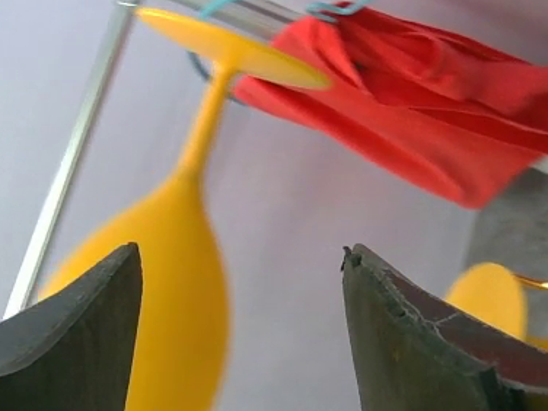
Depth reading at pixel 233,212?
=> 812 millimeters
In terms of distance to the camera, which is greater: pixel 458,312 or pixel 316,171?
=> pixel 316,171
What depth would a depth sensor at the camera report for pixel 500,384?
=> 63 millimeters
